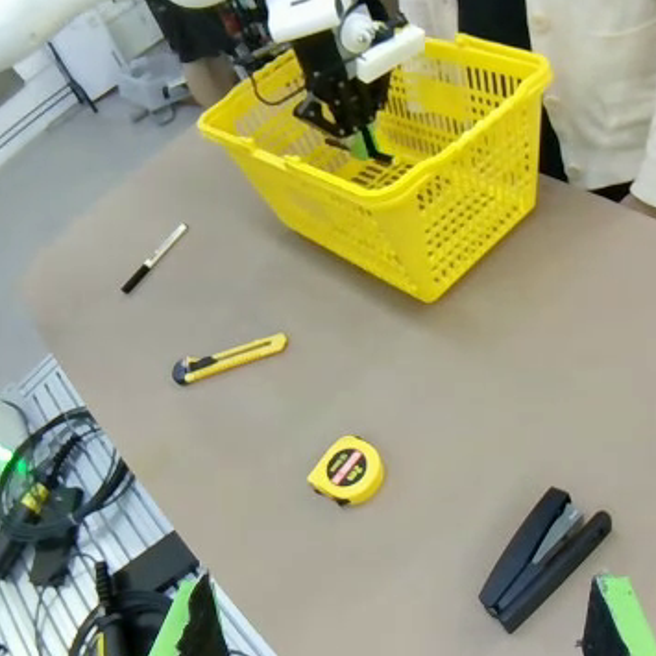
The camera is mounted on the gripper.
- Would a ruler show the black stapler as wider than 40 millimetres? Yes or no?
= Yes
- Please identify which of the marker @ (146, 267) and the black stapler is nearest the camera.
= black stapler
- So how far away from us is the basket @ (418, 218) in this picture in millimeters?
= 600
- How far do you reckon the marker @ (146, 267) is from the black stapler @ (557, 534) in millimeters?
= 690
